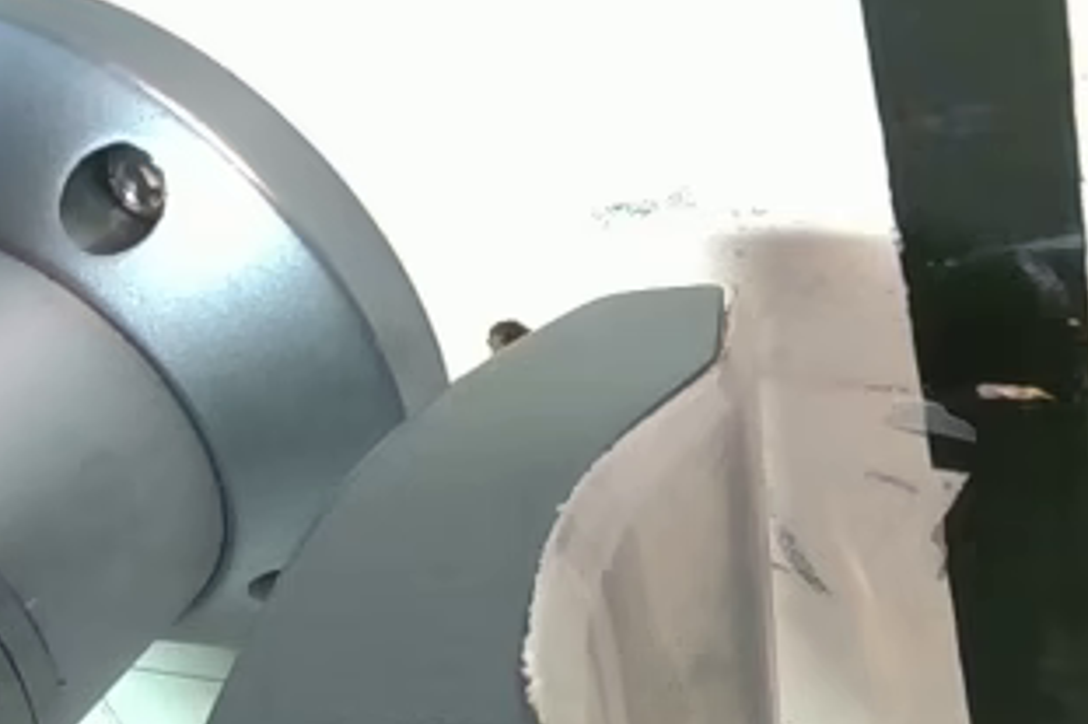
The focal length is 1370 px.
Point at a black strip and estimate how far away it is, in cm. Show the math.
Location: (984, 187)
Edge pixels: (892, 201), (1080, 185)
Size in pixels = sqrt((1080 - 892)**2 + (201 - 185)**2) = 189 px
Actual size ~ 2.0 cm
Distance from the camera = focal length * actual size / size in pixels = 1370 * 2.0 / 189 = 14.5 cm
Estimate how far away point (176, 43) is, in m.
0.166
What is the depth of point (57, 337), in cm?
16.2
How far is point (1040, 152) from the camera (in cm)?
14.0
